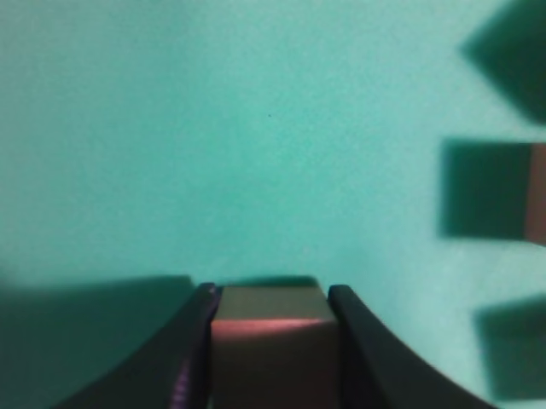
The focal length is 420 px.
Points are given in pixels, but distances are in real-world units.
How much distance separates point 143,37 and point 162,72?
12 millimetres

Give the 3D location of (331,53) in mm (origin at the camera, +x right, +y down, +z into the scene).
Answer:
(17, -42, 129)

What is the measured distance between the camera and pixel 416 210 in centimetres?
13.0

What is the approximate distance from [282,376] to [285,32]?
96 millimetres

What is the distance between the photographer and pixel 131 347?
0.434 feet

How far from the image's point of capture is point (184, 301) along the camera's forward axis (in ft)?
0.43

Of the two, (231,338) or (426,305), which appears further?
(426,305)

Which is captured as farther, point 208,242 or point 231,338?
point 208,242

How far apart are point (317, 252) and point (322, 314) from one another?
32mm

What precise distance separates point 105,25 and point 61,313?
90 millimetres

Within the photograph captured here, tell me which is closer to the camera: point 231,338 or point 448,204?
point 231,338

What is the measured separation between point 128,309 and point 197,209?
0.126ft

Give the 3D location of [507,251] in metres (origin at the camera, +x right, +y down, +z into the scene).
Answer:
(0.072, 0.019, 0.131)

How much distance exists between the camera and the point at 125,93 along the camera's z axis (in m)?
0.13

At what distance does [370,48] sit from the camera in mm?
128

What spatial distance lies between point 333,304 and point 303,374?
19 mm

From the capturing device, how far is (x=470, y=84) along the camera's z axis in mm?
128

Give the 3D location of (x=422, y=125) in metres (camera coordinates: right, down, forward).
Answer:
(0.045, -0.019, 0.129)

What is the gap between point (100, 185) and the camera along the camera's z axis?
0.13 metres

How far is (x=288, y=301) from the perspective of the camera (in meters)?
0.11

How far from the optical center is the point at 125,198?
0.13 m
